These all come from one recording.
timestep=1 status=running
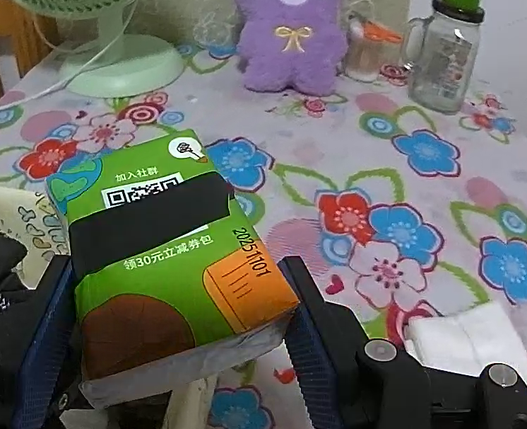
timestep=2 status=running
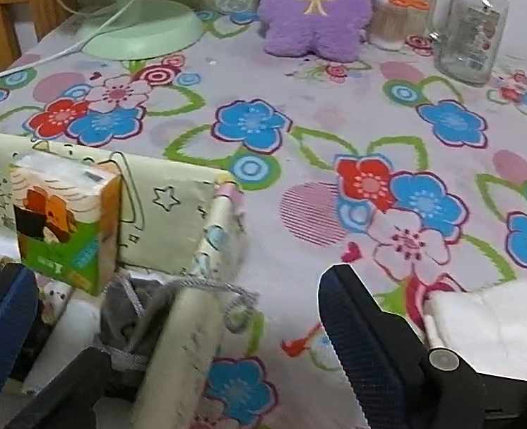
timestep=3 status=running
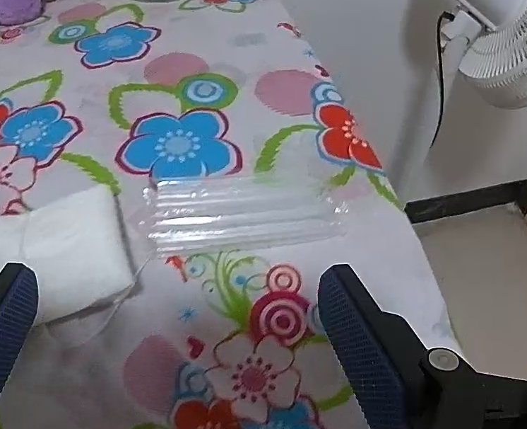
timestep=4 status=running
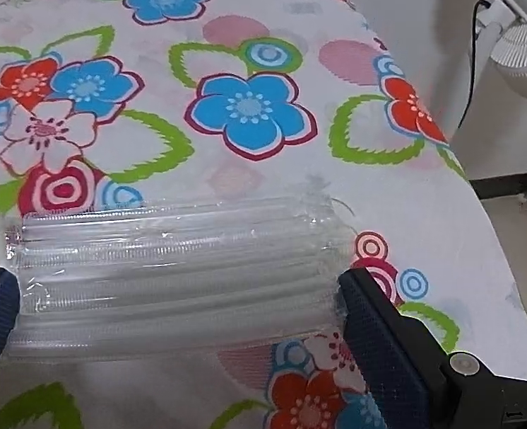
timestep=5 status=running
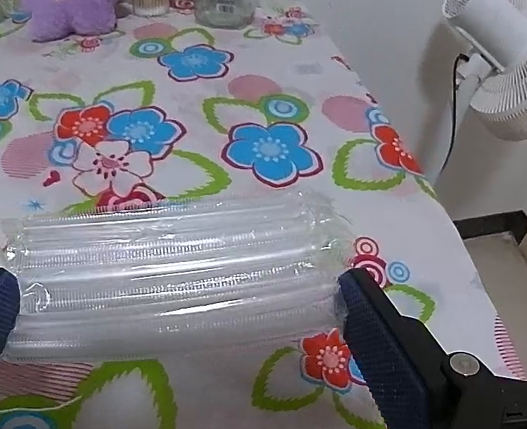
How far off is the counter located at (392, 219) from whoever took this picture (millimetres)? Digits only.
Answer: 310
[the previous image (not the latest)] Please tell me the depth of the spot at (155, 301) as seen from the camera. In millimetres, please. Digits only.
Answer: 114
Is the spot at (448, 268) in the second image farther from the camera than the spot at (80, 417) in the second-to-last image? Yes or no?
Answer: yes
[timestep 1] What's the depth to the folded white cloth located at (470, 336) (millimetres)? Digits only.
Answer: 270
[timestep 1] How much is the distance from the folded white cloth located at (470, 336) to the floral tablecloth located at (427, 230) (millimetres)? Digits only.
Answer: 127
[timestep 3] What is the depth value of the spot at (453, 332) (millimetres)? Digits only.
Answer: 197
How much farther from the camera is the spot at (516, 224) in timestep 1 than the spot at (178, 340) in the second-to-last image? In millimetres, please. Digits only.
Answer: 278
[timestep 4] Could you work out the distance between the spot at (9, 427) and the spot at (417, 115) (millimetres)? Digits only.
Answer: 289
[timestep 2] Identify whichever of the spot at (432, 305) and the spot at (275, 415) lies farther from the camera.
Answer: spot at (432, 305)
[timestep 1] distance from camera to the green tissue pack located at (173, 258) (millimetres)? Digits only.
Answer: 105
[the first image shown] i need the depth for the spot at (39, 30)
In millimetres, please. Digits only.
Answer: 567
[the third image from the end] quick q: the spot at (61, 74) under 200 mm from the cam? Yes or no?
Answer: no
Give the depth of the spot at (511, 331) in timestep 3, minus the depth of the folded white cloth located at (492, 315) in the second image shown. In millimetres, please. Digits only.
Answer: 723
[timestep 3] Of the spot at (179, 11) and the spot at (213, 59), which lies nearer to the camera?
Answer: spot at (213, 59)
